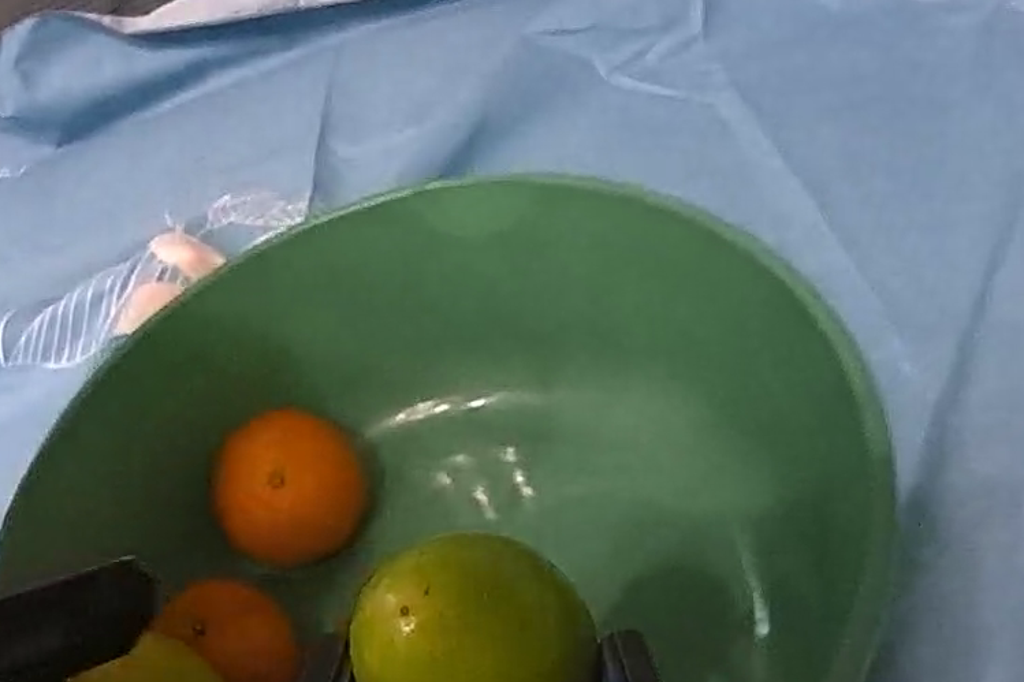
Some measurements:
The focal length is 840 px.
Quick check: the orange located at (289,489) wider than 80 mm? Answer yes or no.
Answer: no
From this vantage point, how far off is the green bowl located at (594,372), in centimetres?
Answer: 24.5 cm
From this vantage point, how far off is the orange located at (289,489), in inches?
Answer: 9.2 in
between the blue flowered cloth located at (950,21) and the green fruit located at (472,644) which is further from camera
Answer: the blue flowered cloth
